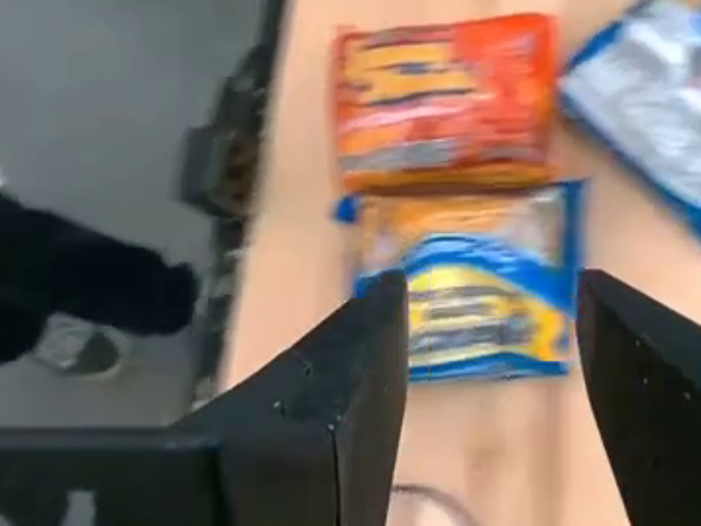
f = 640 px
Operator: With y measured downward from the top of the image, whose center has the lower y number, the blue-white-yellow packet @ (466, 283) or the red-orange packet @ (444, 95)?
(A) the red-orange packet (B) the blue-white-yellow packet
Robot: A
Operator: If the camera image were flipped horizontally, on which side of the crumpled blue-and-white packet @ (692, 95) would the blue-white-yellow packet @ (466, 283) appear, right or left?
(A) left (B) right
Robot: B
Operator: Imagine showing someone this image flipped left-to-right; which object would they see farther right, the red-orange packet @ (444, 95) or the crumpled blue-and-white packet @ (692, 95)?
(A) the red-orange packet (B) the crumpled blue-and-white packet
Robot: A
